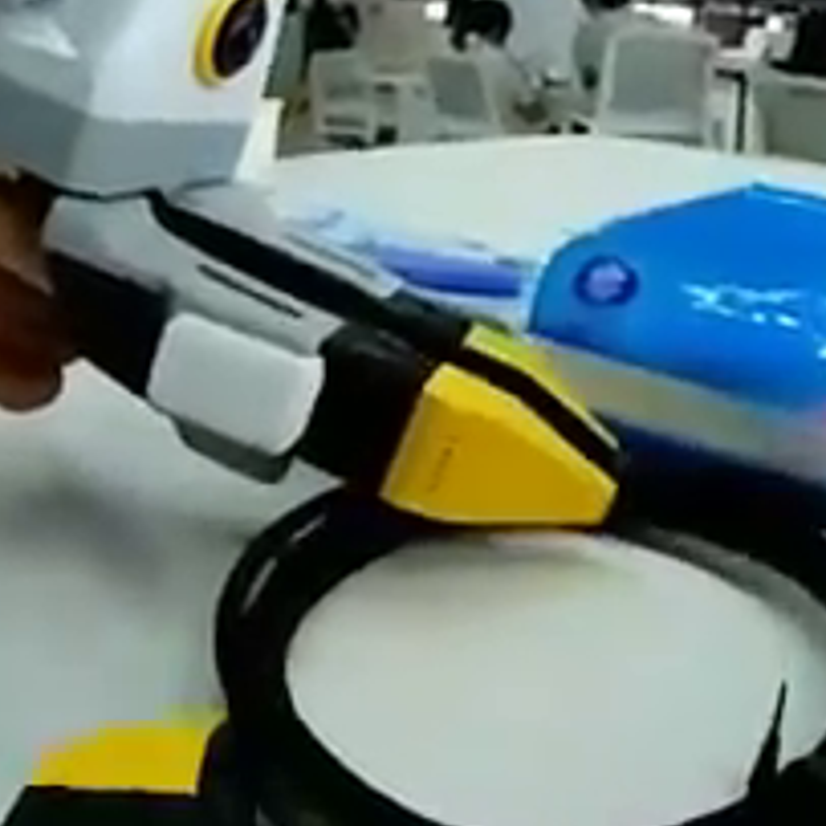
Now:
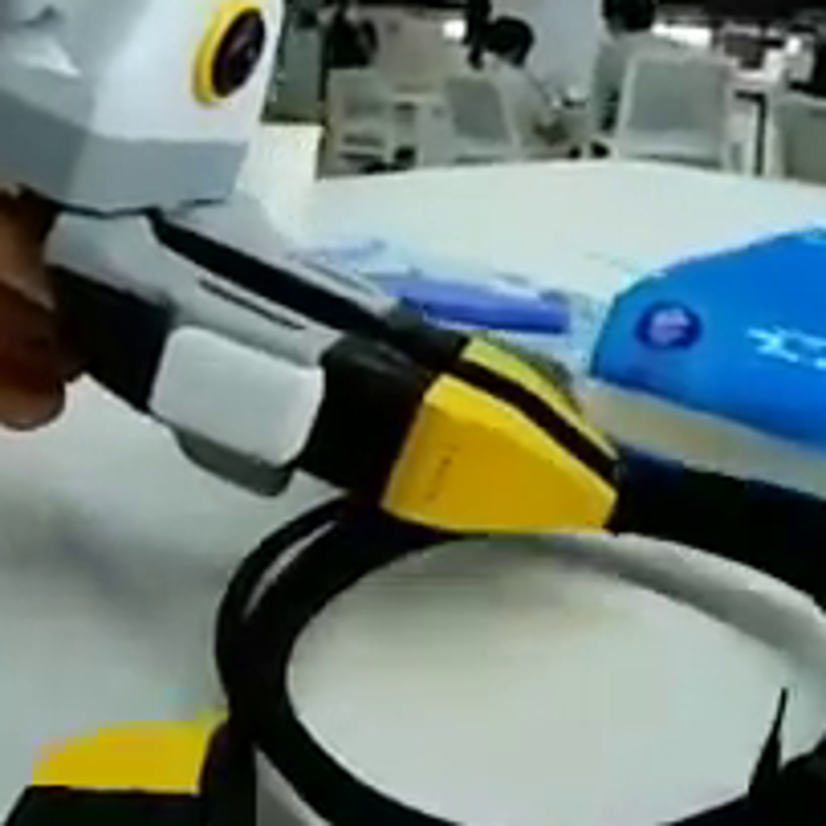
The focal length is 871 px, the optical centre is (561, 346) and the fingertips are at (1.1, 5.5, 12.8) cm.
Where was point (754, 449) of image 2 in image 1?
[688, 403]
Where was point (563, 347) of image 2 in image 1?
[511, 309]
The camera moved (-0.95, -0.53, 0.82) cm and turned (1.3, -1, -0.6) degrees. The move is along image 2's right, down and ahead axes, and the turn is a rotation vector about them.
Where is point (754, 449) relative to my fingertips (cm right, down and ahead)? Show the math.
Match in image 1: (688, 403)
Lens distortion: too large to triangulate
Depth by eye ≈ 22.4 cm
Right of the camera = (x - centre x) × depth / focal length = (754 - 561) × 22.4 / 871 = 5.0 cm
Down from the camera = (y - centre y) × depth / focal length = (449 - 346) × 22.4 / 871 = 2.6 cm
Offset = (right, down, depth) - fingertips = (5.0, 2.6, 22.4) - (1.1, 5.5, 12.8) = (3.9, -2.9, 9.6) cm
If I closed now, would that point be between the fingertips? no
